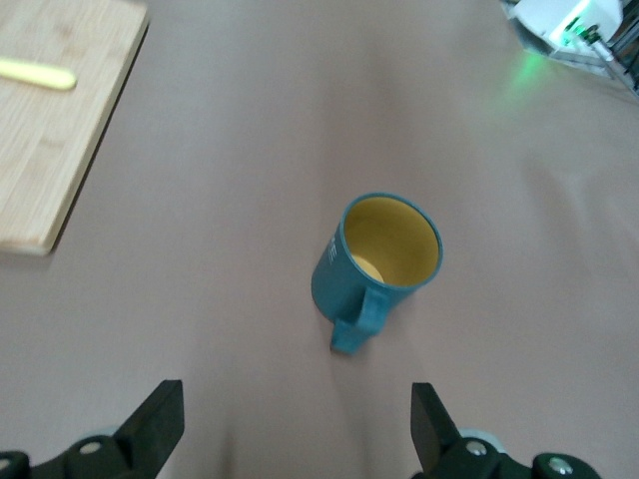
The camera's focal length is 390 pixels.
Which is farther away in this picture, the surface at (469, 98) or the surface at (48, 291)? the surface at (469, 98)
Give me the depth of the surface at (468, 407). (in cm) about 33.3 cm
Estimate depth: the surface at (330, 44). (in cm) about 55.9 cm
